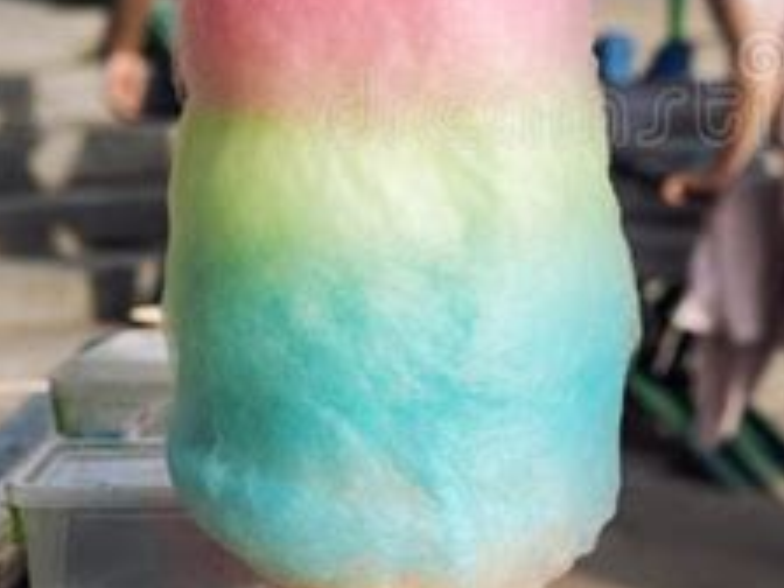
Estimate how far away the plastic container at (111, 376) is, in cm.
302.1
